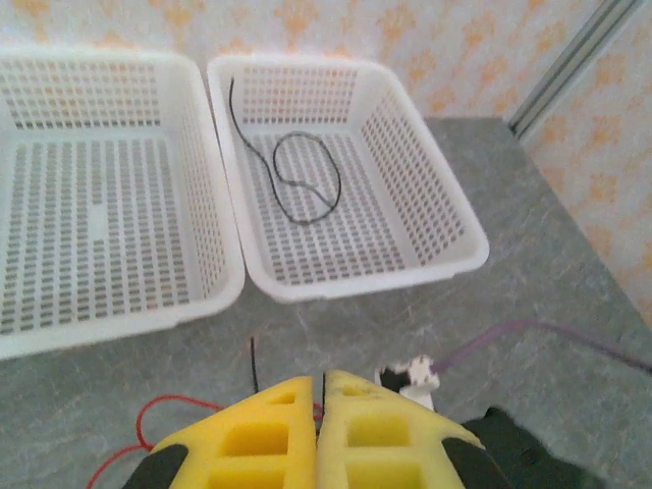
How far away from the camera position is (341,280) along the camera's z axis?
0.367 m

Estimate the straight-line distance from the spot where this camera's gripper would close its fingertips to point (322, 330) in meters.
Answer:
0.362

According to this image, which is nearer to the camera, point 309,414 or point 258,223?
point 309,414

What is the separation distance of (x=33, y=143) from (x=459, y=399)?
0.588 metres

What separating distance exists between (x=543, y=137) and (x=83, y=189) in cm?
77.6

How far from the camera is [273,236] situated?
493 millimetres

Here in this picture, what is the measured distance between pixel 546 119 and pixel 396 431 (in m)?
0.839

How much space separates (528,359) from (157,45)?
594mm

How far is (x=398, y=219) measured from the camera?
0.546m

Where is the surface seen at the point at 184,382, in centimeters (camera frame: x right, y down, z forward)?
(-13.2, 13.3, 38.8)

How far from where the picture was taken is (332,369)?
429mm

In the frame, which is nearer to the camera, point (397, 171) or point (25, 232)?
point (25, 232)

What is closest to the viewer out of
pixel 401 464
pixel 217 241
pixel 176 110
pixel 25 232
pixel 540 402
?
pixel 401 464

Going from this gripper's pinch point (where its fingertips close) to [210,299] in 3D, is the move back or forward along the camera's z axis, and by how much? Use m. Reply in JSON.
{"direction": "forward", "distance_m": 0.238}

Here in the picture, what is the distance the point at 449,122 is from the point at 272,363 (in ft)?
1.774

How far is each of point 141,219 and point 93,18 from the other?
0.735 ft

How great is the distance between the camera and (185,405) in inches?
14.83

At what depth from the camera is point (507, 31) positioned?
609mm

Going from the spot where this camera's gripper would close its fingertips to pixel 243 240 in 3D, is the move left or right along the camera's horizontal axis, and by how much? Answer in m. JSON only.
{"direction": "left", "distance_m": 0.072}

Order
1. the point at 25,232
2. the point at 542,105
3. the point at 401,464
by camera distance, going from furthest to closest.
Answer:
1. the point at 542,105
2. the point at 25,232
3. the point at 401,464

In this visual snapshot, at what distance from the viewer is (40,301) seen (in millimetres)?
388

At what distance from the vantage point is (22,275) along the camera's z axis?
1.303ft

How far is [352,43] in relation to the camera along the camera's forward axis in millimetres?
553

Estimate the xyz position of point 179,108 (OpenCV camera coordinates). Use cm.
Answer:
(-18.0, -17.5, 50.9)

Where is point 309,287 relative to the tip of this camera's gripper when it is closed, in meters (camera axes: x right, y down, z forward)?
(-0.012, 0.003, 0.262)

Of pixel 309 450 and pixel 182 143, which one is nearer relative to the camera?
pixel 309 450

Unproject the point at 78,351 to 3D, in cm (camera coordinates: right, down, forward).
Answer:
(-23.1, 10.2, 37.9)
